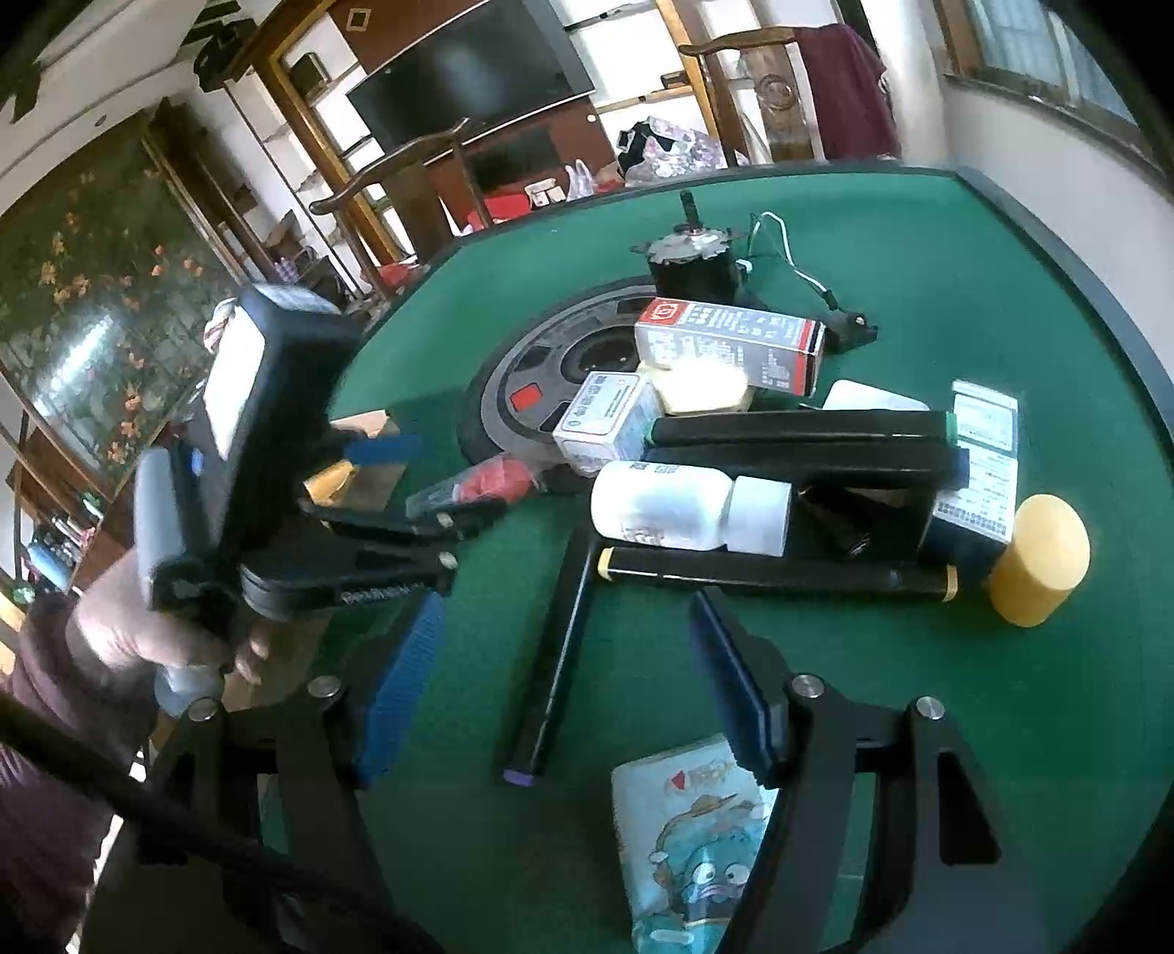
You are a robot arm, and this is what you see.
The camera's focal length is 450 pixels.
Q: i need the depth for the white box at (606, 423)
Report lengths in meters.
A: Around 0.209m.
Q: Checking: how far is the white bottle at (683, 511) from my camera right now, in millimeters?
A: It's roughly 170mm from the lens.
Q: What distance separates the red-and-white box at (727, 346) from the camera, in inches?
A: Estimated at 7.8in.
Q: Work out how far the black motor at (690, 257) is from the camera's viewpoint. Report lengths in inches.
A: Maybe 9.5in.
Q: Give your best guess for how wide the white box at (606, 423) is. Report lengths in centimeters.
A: I'd say 4.3cm.
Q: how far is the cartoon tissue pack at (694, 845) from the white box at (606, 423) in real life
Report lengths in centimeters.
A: About 17.6cm.
